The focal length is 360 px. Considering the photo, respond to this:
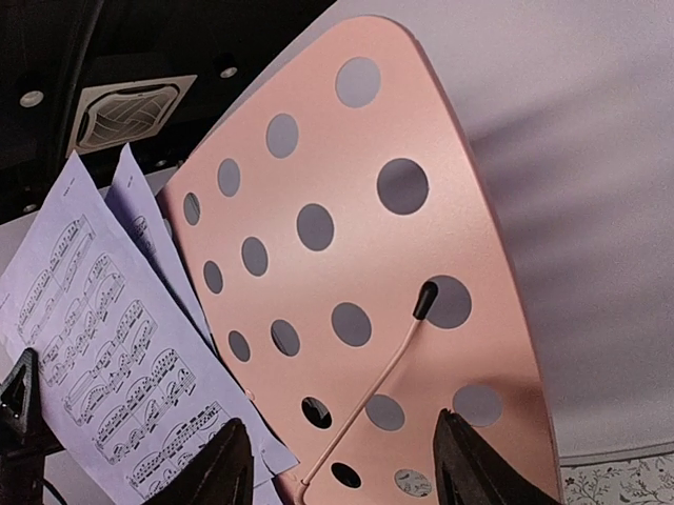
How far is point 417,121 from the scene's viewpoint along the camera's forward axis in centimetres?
11.4

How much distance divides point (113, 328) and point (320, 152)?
0.213m

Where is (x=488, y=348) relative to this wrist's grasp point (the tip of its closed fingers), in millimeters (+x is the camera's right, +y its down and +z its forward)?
(50, -18, 20)

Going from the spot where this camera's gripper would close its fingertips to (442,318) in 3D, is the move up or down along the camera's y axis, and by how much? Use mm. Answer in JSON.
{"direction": "up", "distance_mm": 28}

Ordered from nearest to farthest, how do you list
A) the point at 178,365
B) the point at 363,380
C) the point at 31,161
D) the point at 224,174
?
the point at 363,380, the point at 224,174, the point at 178,365, the point at 31,161

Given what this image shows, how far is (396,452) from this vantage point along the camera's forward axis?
0.146 meters

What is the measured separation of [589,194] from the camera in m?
0.407

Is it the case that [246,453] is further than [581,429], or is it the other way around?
[581,429]

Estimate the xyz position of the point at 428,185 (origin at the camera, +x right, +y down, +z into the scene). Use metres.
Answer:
(0.030, -0.022, 0.116)

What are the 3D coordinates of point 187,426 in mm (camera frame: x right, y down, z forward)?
(-108, 126, 221)

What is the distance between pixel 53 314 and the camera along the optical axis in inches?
9.48

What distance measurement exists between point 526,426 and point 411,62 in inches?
5.38

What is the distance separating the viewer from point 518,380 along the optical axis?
0.357ft

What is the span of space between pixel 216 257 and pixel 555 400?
0.634 metres

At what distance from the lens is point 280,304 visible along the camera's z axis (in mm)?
170

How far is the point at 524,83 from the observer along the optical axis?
407mm

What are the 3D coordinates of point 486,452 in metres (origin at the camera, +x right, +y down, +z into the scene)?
(0.034, 0.046, 0.068)

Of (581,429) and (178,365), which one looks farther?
(581,429)

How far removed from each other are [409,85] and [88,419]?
1.093 feet

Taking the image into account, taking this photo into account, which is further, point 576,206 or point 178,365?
point 576,206

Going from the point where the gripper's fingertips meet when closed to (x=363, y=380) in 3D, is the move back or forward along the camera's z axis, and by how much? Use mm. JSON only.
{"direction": "forward", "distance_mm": 55}

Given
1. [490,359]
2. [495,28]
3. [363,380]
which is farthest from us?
[495,28]

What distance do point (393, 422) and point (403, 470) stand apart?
3.0 cm

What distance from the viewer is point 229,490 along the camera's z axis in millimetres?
74

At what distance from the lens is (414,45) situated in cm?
10.9

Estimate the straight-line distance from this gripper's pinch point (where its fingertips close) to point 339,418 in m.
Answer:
0.075

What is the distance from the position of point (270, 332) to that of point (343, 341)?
0.047 meters
